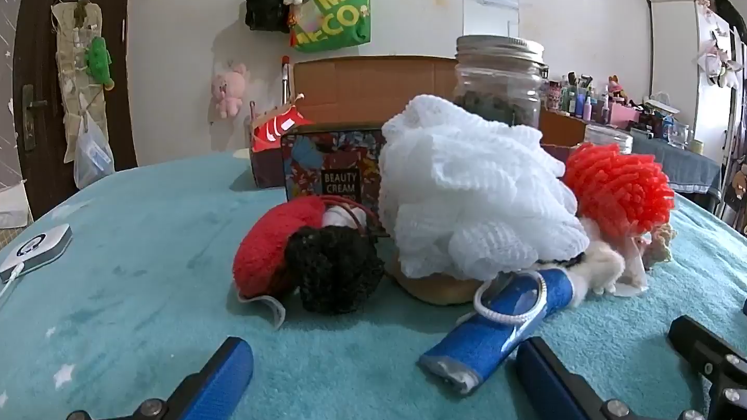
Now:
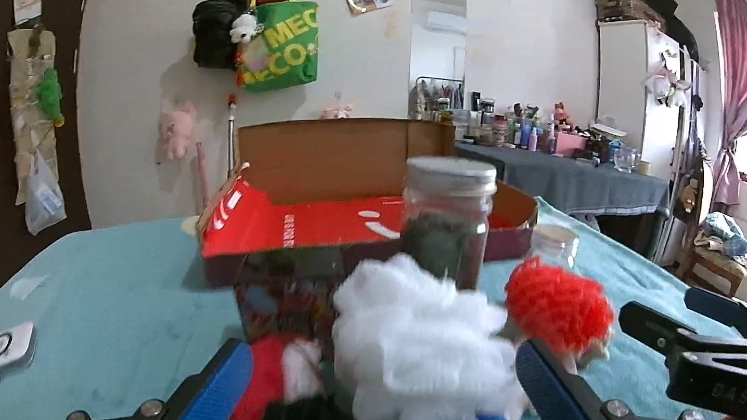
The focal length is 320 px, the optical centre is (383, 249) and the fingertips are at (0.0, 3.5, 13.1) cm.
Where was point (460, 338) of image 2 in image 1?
[516, 147]
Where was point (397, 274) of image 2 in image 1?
[447, 103]
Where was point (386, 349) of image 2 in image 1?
[436, 141]
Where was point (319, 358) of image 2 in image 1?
[363, 220]
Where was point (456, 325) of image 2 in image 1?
[510, 140]
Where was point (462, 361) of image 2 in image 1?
[519, 173]
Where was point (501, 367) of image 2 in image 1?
[562, 206]
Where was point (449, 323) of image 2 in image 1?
[503, 137]
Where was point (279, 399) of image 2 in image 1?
[310, 227]
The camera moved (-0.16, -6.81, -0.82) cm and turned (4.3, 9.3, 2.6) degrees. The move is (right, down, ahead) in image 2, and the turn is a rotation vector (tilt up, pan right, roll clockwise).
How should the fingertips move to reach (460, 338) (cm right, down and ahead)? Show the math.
Match in image 1: (516, 147)
Lens distortion: too large to triangulate
Depth by eye ≈ 12.6 cm
Right of the camera ≈ 3.2 cm
Down from the camera ≈ 3.7 cm
Offset = (right, down, depth) - fingertips = (3.2, 3.7, 12.6) - (0.0, 3.5, 13.1) = (3.2, 0.2, -0.5) cm
Between the fingers? maybe
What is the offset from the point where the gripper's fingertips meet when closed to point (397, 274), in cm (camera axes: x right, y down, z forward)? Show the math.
Match in image 1: (447, 103)
Lens distortion: too large to triangulate
Depth by eye ≈ 14.7 cm
Right of the camera = (x - centre x) * depth / focal length = (397 - 383) * 14.7 / 320 = 0.6 cm
Down from the camera = (y - centre y) * depth / focal length = (274 - 249) * 14.7 / 320 = 1.1 cm
Offset = (right, down, depth) - fingertips = (0.6, 1.1, 14.7) - (0.0, 3.5, 13.1) = (0.6, -2.4, 1.6) cm
Between the fingers? no
